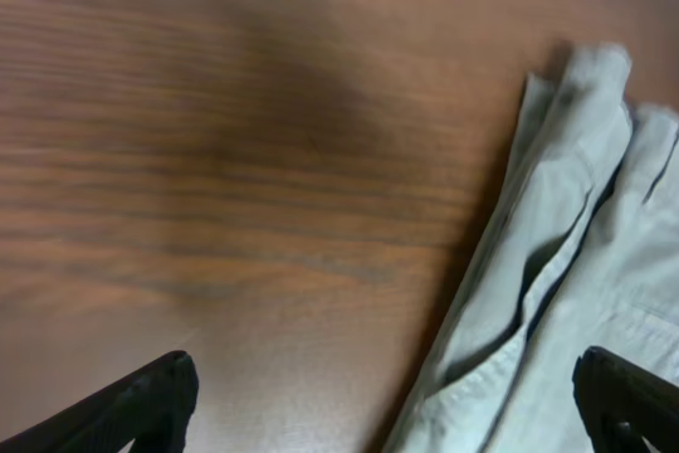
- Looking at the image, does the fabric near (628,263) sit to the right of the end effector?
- Yes.
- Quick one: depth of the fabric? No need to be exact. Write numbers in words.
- Twenty-seven centimetres.
